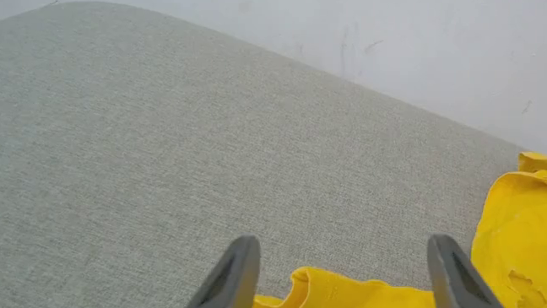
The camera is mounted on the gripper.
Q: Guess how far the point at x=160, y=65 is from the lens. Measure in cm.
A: I'd estimate 38.2cm.
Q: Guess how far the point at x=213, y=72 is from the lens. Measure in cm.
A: I'd estimate 38.7cm.
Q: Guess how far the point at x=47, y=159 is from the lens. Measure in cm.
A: I'd estimate 26.4cm.
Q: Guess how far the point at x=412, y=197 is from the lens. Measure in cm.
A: I'd estimate 27.6cm.
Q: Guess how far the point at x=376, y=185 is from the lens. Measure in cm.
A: I'd estimate 28.0cm.
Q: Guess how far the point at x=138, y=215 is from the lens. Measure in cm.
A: I'd estimate 23.5cm.
